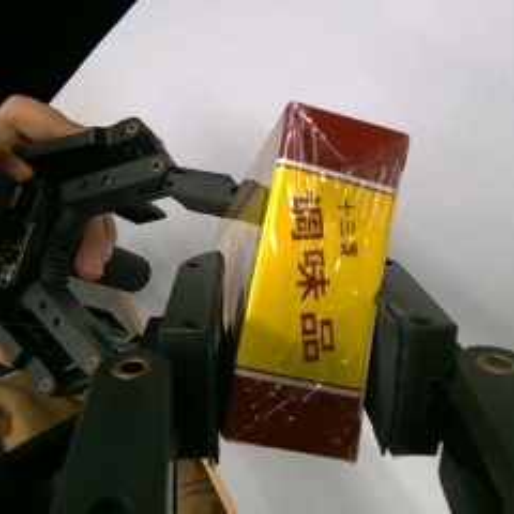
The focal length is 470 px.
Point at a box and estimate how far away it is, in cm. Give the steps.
Position in the image: (305, 230)
Opposite edges: (270, 445), (326, 112)
Apparent size = √((326 − 270)² + (445 − 112)²) = 338 px
Real size ≈ 5.8 cm
Distance from the camera = focal length × real size ÷ apparent size = 470 × 5.8 ÷ 338 = 8.1 cm
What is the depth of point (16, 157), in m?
0.195
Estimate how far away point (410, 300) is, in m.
0.079
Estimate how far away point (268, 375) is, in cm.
7.9
